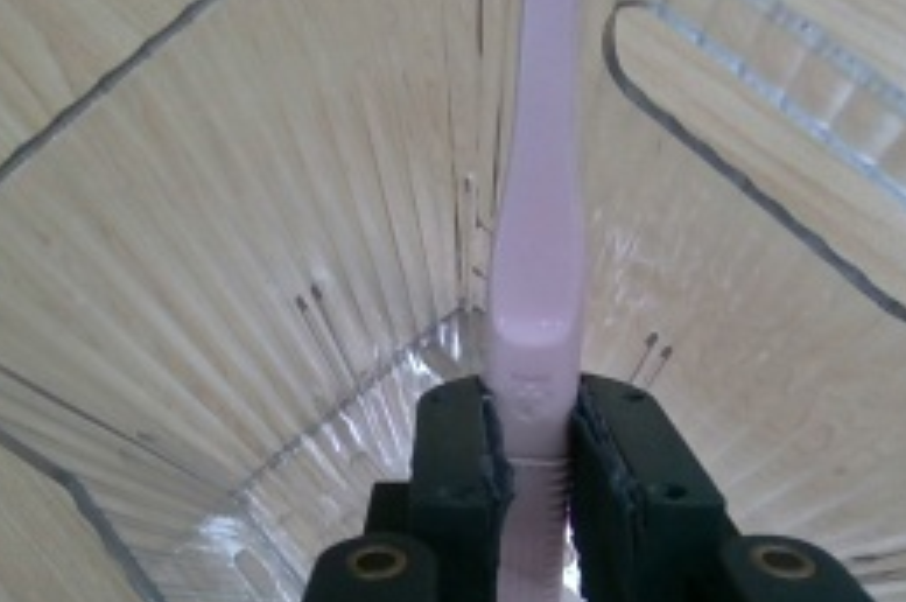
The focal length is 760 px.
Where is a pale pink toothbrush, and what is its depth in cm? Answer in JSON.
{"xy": [529, 309], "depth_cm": 9.6}
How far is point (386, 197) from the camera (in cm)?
20.5
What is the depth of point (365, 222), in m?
0.203
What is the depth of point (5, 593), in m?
0.173
